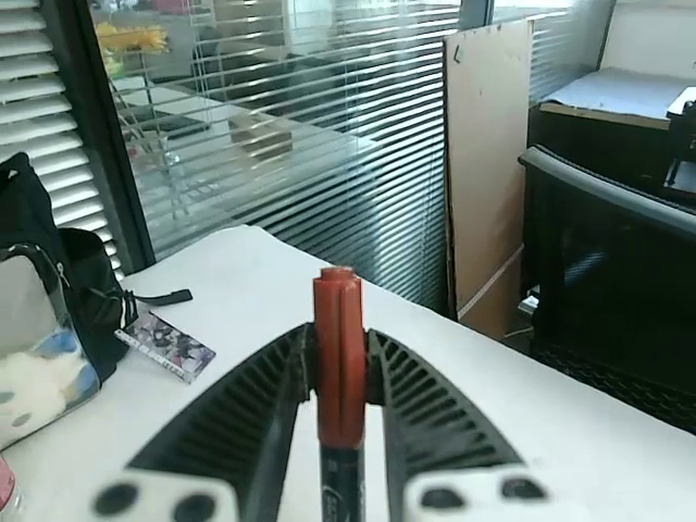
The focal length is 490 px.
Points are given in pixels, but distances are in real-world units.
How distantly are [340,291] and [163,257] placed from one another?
0.691 meters

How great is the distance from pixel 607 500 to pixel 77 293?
1.706 ft

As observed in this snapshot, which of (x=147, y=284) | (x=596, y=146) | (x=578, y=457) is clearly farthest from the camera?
(x=596, y=146)

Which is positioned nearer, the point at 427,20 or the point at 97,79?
the point at 97,79

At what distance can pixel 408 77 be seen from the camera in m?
1.054

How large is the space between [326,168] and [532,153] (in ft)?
1.626

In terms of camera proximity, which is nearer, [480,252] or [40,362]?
[40,362]

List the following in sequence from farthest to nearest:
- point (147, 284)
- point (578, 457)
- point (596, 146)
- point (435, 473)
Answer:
1. point (596, 146)
2. point (147, 284)
3. point (578, 457)
4. point (435, 473)

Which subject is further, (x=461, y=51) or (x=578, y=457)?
(x=461, y=51)

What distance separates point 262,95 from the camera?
0.803 m

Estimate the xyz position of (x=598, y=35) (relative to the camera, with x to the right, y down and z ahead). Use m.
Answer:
(0.808, -0.761, 1.654)

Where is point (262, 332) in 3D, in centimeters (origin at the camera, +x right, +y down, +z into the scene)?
(-11.6, 8.6, 59.4)

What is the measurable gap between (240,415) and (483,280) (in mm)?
1332

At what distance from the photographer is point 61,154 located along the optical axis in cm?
61.0

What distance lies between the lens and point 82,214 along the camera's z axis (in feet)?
2.126

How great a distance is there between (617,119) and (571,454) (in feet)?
3.815

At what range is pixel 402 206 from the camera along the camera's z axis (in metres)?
1.199

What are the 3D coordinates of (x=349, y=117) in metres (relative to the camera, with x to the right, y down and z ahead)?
(-0.017, -0.284, 0.969)

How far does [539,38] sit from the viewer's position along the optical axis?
1342 mm

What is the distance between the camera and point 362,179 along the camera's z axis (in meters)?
1.059

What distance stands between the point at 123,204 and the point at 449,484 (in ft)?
2.248

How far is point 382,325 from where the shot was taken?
1.974 feet

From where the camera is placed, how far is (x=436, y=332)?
0.592m
